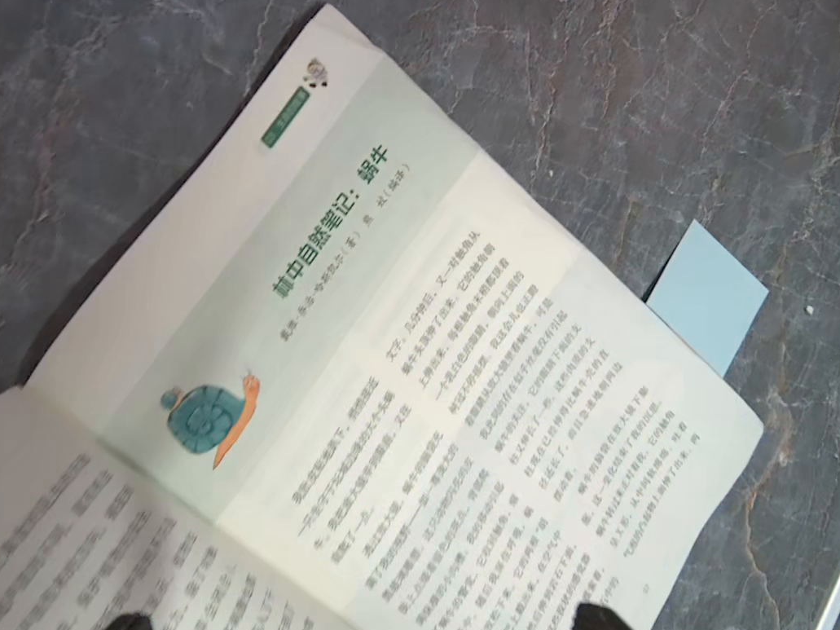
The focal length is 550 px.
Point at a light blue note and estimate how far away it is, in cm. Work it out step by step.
Location: (705, 298)
Endpoints: (668, 260), (746, 335)
Size in pixels = √((746 - 668)² + (335 - 260)²) = 108 px
Real size ≈ 5.2 cm
Distance = focal length × real size / size in pixels = 550 × 5.2 / 108 = 26.5 cm
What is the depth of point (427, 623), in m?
0.220
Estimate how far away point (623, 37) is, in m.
0.242
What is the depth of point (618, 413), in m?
0.238
